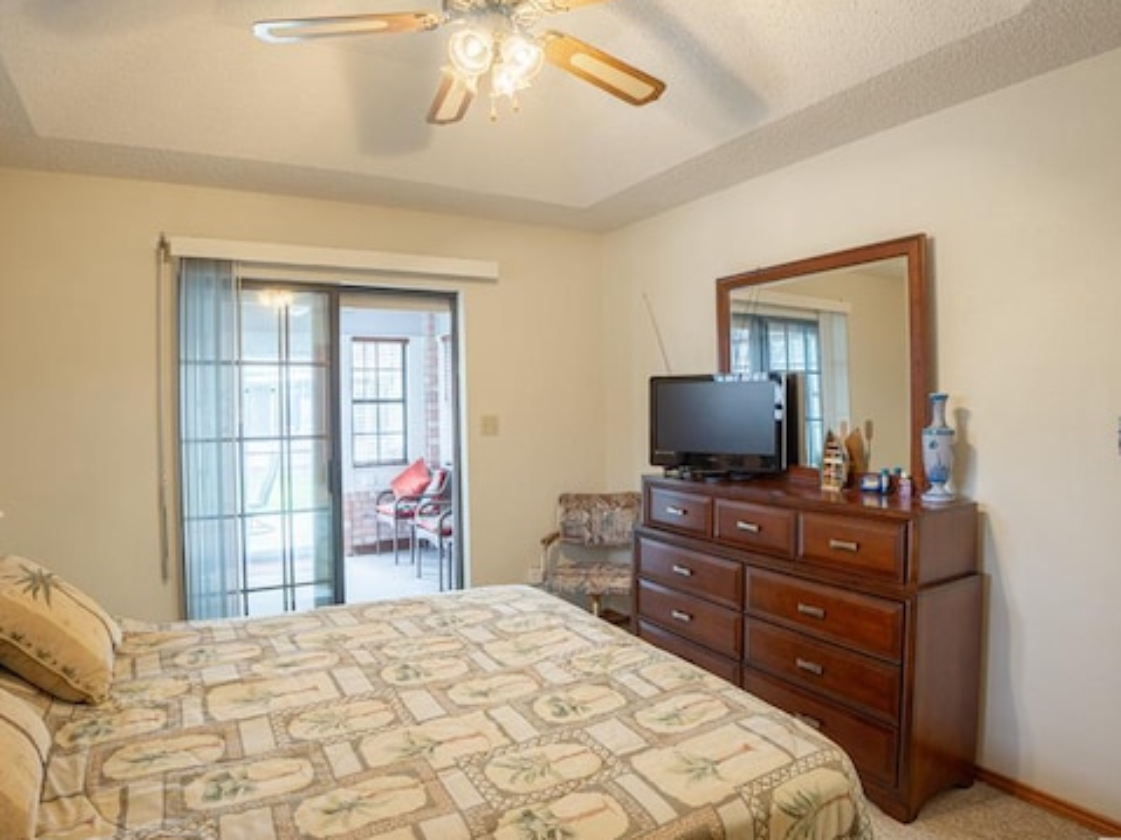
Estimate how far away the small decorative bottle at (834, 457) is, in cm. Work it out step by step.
Endpoints: (834, 431), (830, 492)
True size ≈ 25.7 cm
Size in the image = √((834 − 830)² + (492 − 431)²) = 61 px
Focal length ≈ 640 px
Distance = focal length × true size ÷ size in the image = 640 × 25.7 ÷ 61 = 269.6 cm
